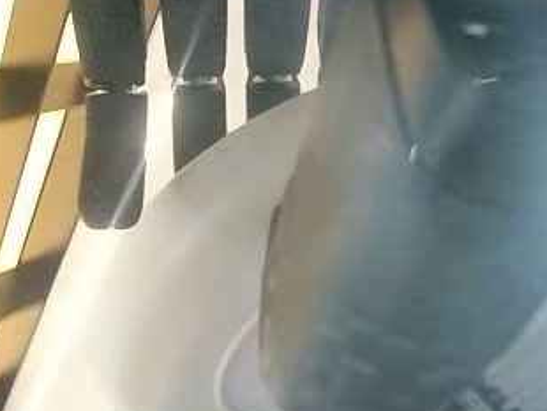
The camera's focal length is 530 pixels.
The spot at pixel <235, 182> has a depth from the camera of 13.9 centimeters.
Relative to the camera, the spot at pixel <546, 233> sits at a depth of 6.5 centimeters.
Relative to the camera, the spot at pixel <456, 385> sits at a depth of 9.3 centimeters.
The spot at pixel <514, 246> sits 7.0 centimeters from the camera.
